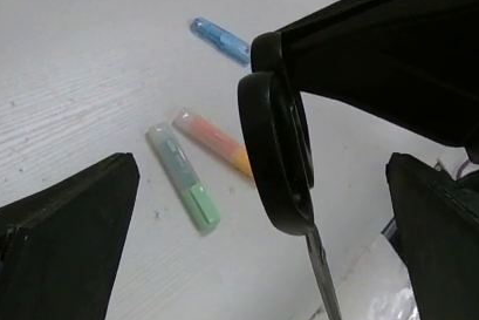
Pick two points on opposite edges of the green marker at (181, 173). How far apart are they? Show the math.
Actual size ~ 11.8 cm
Edge pixels: (156, 126), (212, 228)
Size in pixels = sqrt((212 - 156)**2 + (228 - 126)**2) = 116 px
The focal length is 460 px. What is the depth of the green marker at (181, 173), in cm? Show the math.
Distance = focal length * actual size / size in pixels = 460 * 11.8 / 116 = 46.8 cm
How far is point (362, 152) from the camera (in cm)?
64.2
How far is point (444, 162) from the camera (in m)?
0.749
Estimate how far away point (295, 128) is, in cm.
14.6
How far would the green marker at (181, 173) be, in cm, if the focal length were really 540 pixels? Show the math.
Distance = focal length * actual size / size in pixels = 540 * 11.8 / 116 = 54.9 cm
